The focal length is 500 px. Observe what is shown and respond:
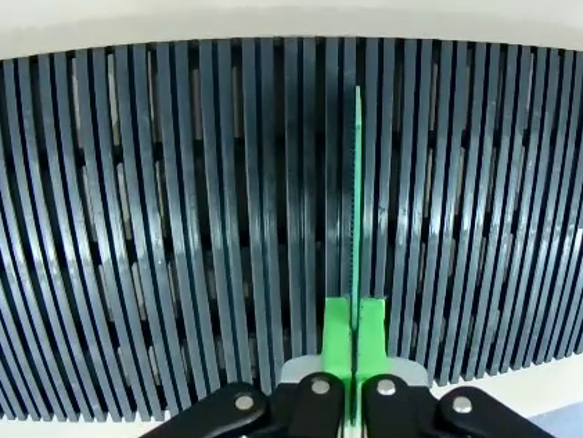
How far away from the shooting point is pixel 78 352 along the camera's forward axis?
21.5 centimetres

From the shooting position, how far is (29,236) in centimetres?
19.1

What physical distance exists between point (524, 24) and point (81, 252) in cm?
22.7

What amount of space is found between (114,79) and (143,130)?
2.3 cm

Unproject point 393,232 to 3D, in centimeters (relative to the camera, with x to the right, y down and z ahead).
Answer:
(4.5, 0.6, 21.5)

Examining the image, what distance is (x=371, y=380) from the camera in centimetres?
10.9

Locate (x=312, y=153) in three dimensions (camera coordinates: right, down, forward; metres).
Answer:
(0.008, -0.026, 0.194)

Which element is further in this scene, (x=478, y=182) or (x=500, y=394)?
(x=500, y=394)

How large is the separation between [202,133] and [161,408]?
0.462 ft

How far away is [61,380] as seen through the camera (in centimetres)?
22.0

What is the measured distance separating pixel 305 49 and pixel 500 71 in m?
0.086

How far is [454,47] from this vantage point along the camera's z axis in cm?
18.7

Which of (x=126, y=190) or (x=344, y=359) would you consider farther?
(x=126, y=190)

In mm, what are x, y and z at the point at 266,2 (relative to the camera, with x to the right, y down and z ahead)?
(-12, -89, 191)

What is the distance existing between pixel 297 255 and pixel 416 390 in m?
0.109

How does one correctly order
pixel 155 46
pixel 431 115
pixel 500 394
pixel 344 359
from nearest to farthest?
1. pixel 344 359
2. pixel 155 46
3. pixel 431 115
4. pixel 500 394

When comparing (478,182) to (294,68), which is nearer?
(294,68)

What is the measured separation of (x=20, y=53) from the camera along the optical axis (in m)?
0.183

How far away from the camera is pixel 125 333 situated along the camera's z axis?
214 millimetres

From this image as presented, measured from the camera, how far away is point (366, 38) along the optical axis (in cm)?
18.3

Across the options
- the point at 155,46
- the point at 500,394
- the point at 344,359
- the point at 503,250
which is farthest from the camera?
the point at 500,394

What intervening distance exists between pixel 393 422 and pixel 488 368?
0.628 ft

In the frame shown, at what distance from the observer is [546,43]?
0.211m
